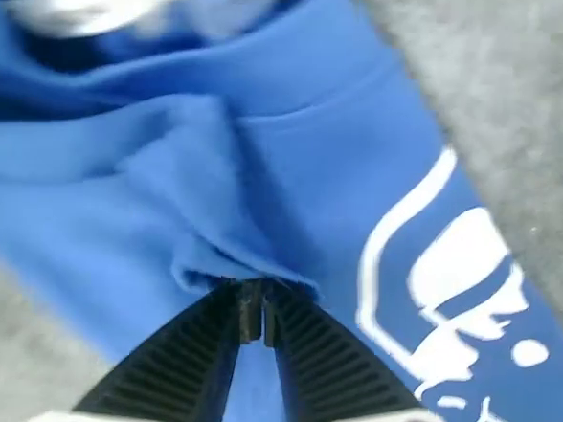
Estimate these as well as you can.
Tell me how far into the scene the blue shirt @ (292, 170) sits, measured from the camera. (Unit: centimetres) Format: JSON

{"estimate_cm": 12.3}

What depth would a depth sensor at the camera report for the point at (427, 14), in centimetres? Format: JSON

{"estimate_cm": 11.3}

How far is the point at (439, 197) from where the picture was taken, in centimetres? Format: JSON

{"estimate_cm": 12.6}

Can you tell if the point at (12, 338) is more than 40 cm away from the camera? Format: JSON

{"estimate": false}

